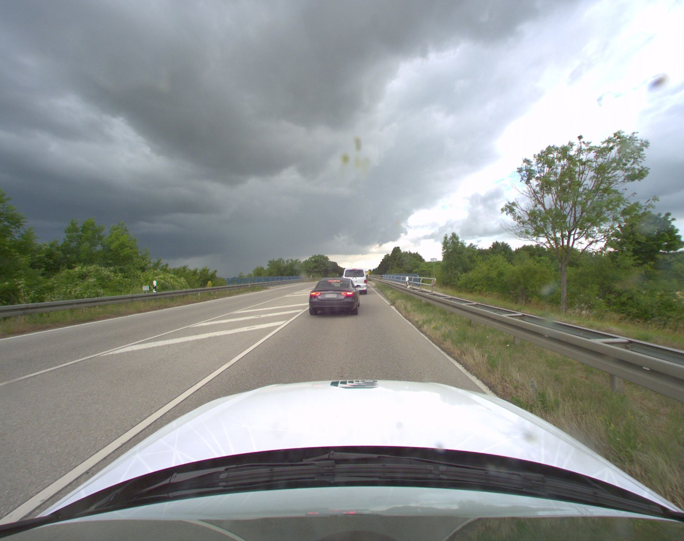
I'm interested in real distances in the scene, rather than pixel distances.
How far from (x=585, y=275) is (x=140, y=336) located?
15.5 meters

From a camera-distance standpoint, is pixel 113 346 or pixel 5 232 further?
pixel 5 232

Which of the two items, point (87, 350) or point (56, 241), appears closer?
point (87, 350)

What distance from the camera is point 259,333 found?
754 cm

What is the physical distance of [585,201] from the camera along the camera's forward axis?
903 cm

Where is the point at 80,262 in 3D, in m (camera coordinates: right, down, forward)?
(-15.62, -0.44, 17.71)

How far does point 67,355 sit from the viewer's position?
19.2ft

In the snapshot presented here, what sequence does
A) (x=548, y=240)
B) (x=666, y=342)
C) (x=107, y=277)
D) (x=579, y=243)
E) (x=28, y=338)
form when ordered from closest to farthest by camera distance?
(x=666, y=342)
(x=28, y=338)
(x=548, y=240)
(x=579, y=243)
(x=107, y=277)

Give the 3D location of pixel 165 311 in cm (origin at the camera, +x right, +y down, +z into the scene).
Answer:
(-790, 180, 1315)

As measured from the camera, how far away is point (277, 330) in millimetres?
7935

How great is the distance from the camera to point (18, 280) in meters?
10.7

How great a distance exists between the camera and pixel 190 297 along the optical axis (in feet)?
57.0

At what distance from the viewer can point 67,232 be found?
694 inches

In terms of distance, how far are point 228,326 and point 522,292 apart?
537 inches

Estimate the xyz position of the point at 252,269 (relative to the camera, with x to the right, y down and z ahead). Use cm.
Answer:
(-1762, -26, 5792)

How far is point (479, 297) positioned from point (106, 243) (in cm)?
2281

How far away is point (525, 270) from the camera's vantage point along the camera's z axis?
13.6m

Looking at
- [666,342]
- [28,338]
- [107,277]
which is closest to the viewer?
[666,342]

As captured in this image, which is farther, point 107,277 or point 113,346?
point 107,277

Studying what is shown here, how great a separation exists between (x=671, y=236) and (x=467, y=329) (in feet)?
147

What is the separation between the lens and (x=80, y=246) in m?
18.1

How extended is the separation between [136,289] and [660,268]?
53.3m

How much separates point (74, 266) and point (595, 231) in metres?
26.6
